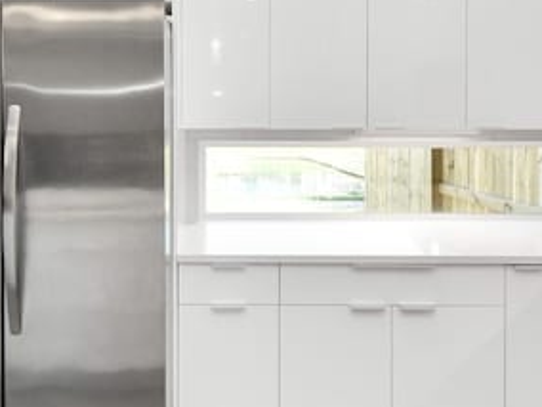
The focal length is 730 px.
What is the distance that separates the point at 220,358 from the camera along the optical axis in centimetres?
266

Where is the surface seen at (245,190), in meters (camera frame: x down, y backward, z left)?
(-0.06, -3.33, 0.12)

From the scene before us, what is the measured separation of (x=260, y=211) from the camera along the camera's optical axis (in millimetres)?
3344

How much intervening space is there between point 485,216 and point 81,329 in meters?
2.02

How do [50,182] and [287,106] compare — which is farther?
[287,106]

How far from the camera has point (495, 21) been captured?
9.68 feet

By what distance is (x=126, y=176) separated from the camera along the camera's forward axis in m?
2.12

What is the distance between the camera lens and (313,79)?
9.66 ft

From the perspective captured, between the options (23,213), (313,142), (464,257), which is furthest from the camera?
(313,142)

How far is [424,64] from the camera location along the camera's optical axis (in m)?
2.96

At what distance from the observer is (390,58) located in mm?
2950

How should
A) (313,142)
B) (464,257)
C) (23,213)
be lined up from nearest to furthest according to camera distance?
(23,213)
(464,257)
(313,142)

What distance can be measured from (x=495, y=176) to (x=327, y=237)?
0.94m

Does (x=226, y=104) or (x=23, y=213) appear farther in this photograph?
(x=226, y=104)

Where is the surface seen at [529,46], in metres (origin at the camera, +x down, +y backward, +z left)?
(-0.63, -2.98, -1.03)

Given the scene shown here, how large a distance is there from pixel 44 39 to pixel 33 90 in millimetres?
154

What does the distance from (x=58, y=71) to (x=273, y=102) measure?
1086 millimetres

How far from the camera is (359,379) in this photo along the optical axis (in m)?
2.69

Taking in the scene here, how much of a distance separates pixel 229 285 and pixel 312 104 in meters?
0.82

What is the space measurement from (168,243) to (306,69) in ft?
3.37

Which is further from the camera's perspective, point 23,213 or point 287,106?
point 287,106

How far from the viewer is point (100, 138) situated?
6.86ft

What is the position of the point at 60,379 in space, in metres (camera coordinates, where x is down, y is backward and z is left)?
(0.51, -2.19, 0.62)
